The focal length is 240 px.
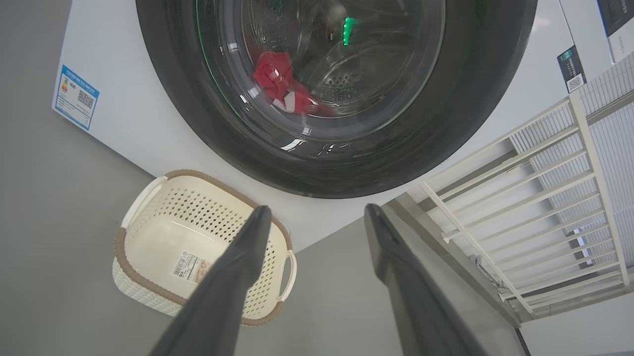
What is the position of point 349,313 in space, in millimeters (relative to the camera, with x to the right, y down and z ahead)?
(102, 423, 713)

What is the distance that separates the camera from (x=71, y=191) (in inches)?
15.64

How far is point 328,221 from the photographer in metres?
0.521

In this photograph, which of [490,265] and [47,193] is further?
[490,265]

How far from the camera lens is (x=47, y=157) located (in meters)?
0.395

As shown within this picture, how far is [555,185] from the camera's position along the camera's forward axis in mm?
1271

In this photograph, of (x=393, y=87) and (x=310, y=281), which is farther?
(x=310, y=281)

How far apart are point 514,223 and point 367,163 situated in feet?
5.351

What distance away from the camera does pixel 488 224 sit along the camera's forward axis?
1502 millimetres

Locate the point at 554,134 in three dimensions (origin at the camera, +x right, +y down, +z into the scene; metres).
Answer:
(1.171, -0.189, 1.133)

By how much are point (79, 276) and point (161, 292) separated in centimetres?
18.1

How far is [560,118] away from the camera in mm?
1084

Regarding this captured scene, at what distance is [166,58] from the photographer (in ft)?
1.031

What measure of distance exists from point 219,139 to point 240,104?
0.065 meters

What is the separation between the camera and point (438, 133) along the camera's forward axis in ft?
1.110

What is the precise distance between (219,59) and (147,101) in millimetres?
158

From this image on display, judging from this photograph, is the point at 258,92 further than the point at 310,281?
No

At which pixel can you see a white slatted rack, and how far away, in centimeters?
(545, 197), 130.8 centimeters
